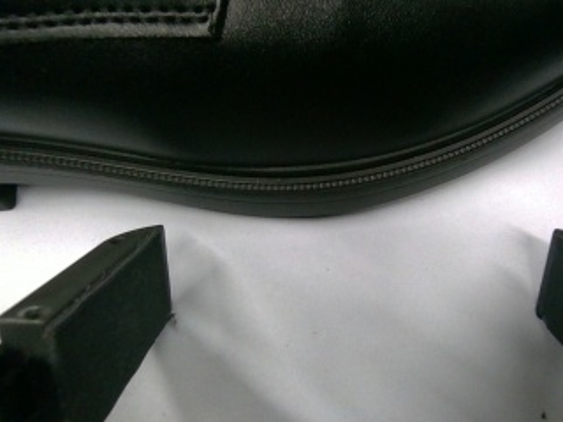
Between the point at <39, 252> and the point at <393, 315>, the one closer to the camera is the point at <393, 315>.
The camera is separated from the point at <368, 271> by 5 inches.
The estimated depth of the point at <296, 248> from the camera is 6 inches.
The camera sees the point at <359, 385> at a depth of 5 inches.
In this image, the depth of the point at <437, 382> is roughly 5 inches.
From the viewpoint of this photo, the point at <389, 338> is 5 inches away.
